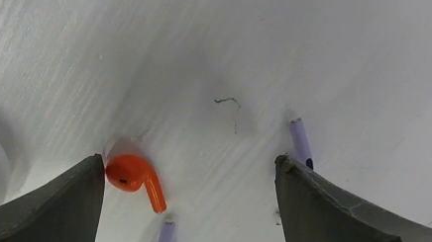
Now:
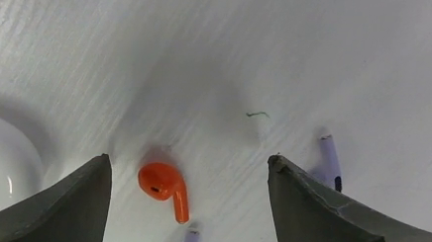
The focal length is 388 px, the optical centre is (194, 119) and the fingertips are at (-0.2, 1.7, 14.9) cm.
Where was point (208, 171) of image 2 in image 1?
[180, 160]
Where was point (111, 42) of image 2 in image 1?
[73, 33]
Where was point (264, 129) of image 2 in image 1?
[234, 115]
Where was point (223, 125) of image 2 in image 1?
[193, 114]
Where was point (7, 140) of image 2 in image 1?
out of view
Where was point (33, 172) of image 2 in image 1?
out of view
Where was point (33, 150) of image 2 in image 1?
out of view
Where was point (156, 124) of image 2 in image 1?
[124, 116]
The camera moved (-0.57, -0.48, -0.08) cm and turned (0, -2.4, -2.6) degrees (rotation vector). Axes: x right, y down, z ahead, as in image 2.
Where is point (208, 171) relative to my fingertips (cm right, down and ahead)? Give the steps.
Same point in image 1: (180, 160)
Lens distortion: small
Without the rotation = (180, 160) rotated by (0, 2.4, 2.6) degrees = (194, 160)
Shift in x = 194 - 208 = -14 px
Pixels from centre = 194 - 194 = 0 px
Depth = (focal length * move right - pixels from centre * move ahead) / shift = (388 * (-0.57) - 0 * (-0.08)) / (-14) = (-221.16 - 0) / (-14) = -221.16 / (-14) = 15.8 cm
Right of the camera = (x - centre x) * depth / focal length = (208 - 194) * 15.8 / 388 = 0.6 cm
Down from the camera = (y - centre y) * depth / focal length = (171 - 119) * 15.8 / 388 = 2.1 cm
Offset = (right, down, depth) - fingertips = (0.6, 2.1, 15.8) - (-0.2, 1.7, 14.9) = (0.8, 0.4, 0.9) cm
Between the fingers? yes
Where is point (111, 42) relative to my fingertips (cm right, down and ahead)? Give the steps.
Same point in image 1: (73, 33)
Lens distortion: small
Without the rotation = (73, 33) rotated by (0, 2.4, 2.6) degrees = (95, 29)
Shift in x = 95 - 111 = -16 px
Pixels from centre = 95 - 194 = -99 px
Depth = (focal length * move right - pixels from centre * move ahead) / shift = (388 * (-0.57) - (-99) * (-0.08)) / (-16) = (-221.16 - 7.92) / (-16) = -229.08 / (-16) = 14.3 cm
Right of the camera = (x - centre x) * depth / focal length = (111 - 194) * 14.3 / 388 = -3.1 cm
Down from the camera = (y - centre y) * depth / focal length = (42 - 119) * 14.3 / 388 = -2.8 cm
Offset = (right, down, depth) - fingertips = (-3.1, -2.8, 14.3) - (-0.2, 1.7, 14.9) = (-2.9, -4.5, -0.6) cm
Between the fingers? no
